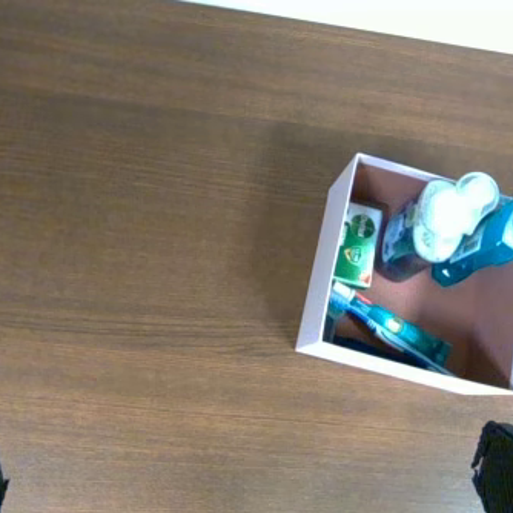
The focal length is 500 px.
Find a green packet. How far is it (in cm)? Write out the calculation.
Location: (361, 221)
Edge pixels: (351, 287), (364, 206)
Apparent size = √((364 - 351)² + (287 - 206)²) = 82 px
Physical size ≈ 9.1 cm
Depth = focal length × physical size / apparent size = 500 × 9.1 / 82 = 55.5 cm
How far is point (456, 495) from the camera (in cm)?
51.1
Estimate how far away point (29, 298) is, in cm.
50.4
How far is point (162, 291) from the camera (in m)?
0.523
